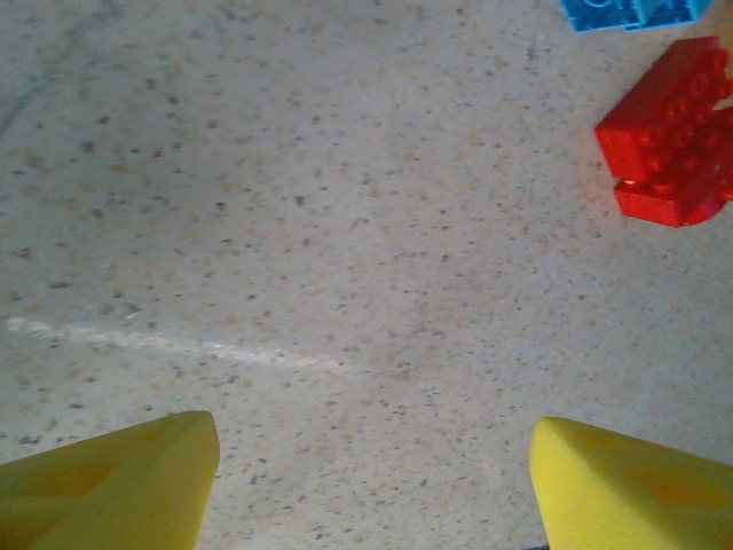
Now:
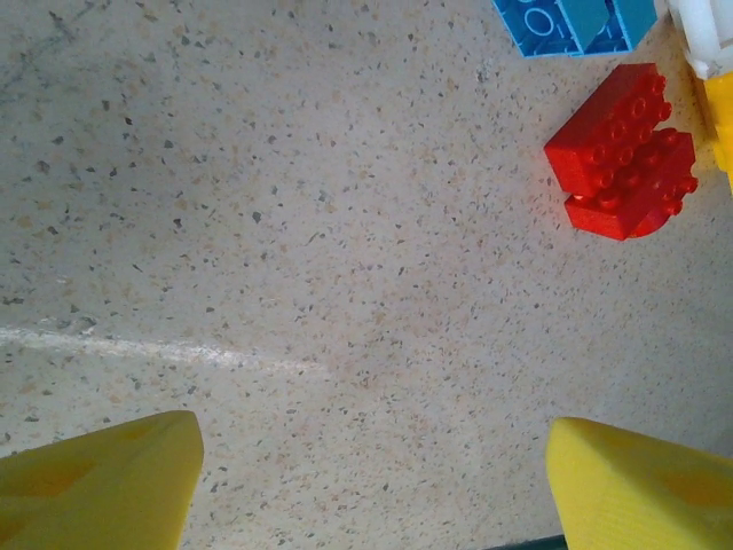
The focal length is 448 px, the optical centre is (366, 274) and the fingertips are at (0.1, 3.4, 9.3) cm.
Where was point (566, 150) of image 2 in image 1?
[619, 131]
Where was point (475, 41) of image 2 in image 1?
[526, 16]
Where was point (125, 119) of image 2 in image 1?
[170, 98]
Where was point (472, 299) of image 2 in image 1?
[516, 289]
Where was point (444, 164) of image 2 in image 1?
[491, 147]
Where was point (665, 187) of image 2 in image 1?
[725, 171]
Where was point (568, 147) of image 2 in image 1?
[621, 128]
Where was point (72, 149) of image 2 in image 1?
[117, 129]
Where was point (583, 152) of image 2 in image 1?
[637, 133]
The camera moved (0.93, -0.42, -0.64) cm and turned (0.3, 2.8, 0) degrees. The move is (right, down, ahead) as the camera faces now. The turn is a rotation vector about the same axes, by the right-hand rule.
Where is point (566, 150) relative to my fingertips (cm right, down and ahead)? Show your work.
Same point in image 1: (619, 131)
Lens distortion: small, but there's too little parallax to triangulate reliably
Estimated depth ≈ 21.5 cm
Right of the camera = (x − centre x) × depth / focal length = (566 − 366) × 21.5 / 448 = 9.6 cm
Down from the camera = (y − centre y) × depth / focal length = (150 − 274) × 21.5 / 448 = -6.0 cm
Offset = (right, down, depth) − fingertips = (9.6, -6.0, 21.5) − (0.1, 3.4, 9.3) = (9.5, -9.4, 12.2) cm
If I closed now, would that point be between the fingertips? no
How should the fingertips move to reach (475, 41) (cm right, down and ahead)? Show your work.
Same point in image 1: (526, 16)
Lens distortion: small
Without the rotation = (526, 16) rotated by (-0.3, -2.8, 0) degrees = (501, 23)
Shift in x = 501 − 475 = 26 px
Pixels from centre = 501 − 366 = 135 px
Depth = (focal length × move right − pixels from centre × move ahead) / shift = (448 × 0.93 − 135 × (-0.64)) / 26 = (416.64 − (-86.4)) / 26 = 503.04 / 26 = 19.3 cm
Right of the camera = (x − centre x) × depth / focal length = (475 − 366) × 19.3 / 448 = 4.7 cm
Down from the camera = (y − centre y) × depth / focal length = (41 − 274) × 19.3 / 448 = -10.0 cm
Offset = (right, down, depth) − fingertips = (4.7, -10.0, 19.3) − (0.1, 3.4, 9.3) = (4.6, -13.4, 10.0) cm
If I closed now, would that point be between the fingertips? no
